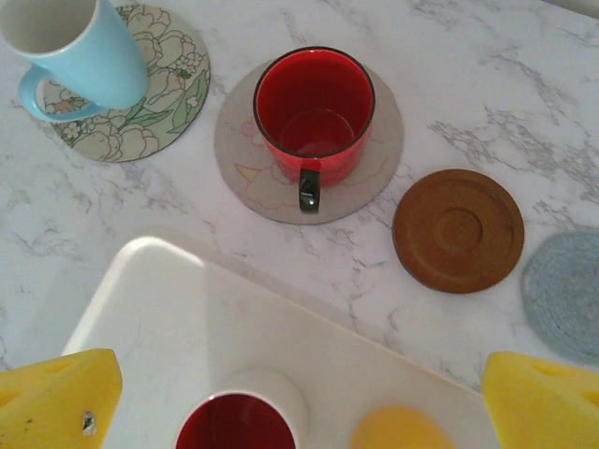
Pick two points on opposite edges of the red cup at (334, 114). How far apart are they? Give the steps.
Actual size ≈ 8.3 cm
Opposite edges: (270, 149), (374, 94)
Apparent size = √((374 − 270)² + (149 − 94)²) = 118 px
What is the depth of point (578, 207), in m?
0.320
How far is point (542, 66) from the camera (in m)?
0.348
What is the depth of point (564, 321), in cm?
29.9
